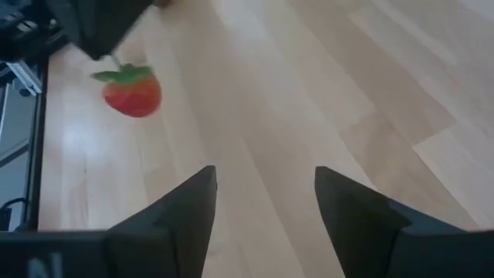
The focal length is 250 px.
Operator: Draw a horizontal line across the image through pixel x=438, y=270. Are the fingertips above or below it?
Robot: Above.
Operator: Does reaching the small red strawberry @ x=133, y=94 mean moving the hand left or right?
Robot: Left.
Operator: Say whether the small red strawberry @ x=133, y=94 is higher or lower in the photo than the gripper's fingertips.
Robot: Higher.
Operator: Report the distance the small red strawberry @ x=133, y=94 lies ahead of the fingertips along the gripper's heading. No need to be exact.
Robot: 1 in.
